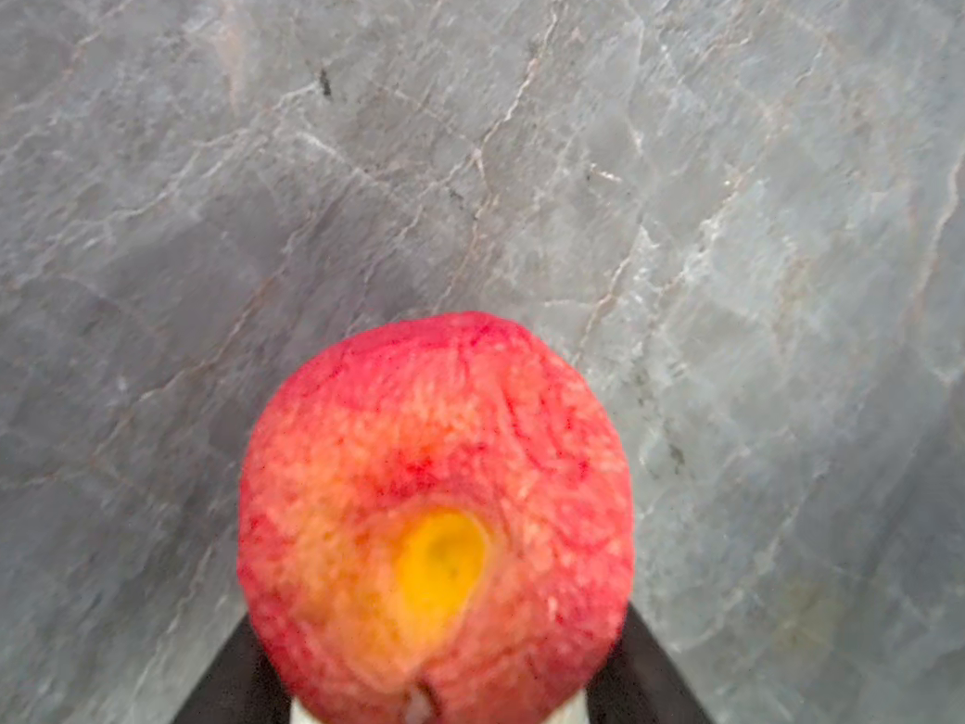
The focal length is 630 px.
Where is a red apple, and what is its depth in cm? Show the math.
Pixel: (436, 476)
Edges: (239, 538), (632, 538)
Size in the image = 632 − 239 = 393 px
Actual size ≈ 4.9 cm
Distance from the camera = focal length × actual size ÷ size in the image = 630 × 4.9 ÷ 393 = 7.9 cm
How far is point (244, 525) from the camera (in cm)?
7.8
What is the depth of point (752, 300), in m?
0.156
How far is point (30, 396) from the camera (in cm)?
11.9
